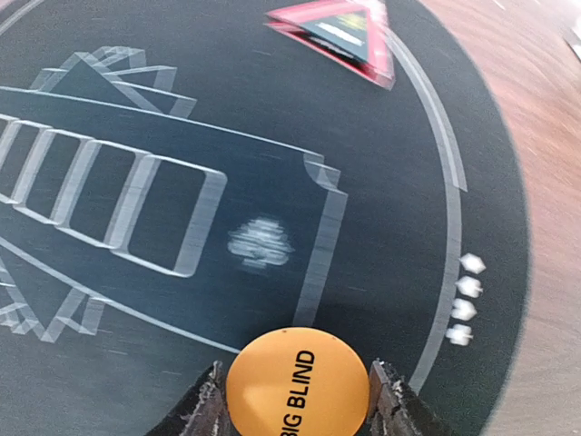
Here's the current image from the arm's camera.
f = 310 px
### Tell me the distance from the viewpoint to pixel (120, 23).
5.7 inches

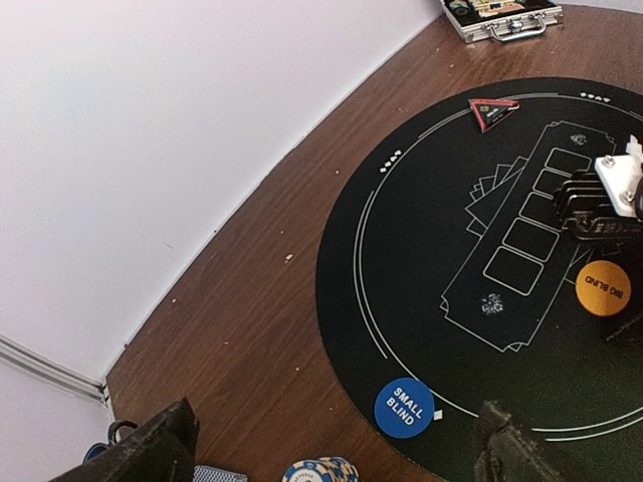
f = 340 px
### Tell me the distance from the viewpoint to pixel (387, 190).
15.2 inches

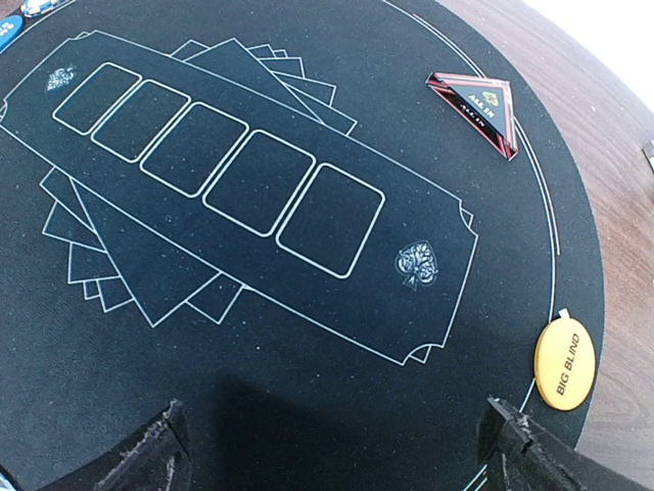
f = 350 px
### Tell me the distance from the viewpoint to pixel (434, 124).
7.1 inches

